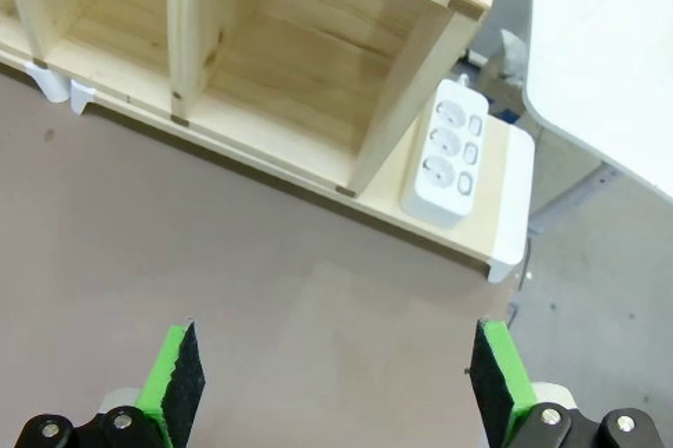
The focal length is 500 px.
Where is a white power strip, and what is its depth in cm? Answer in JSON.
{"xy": [441, 180], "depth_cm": 51.9}
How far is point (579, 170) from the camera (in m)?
1.926
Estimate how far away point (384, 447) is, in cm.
47.7
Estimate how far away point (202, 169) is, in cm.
55.8
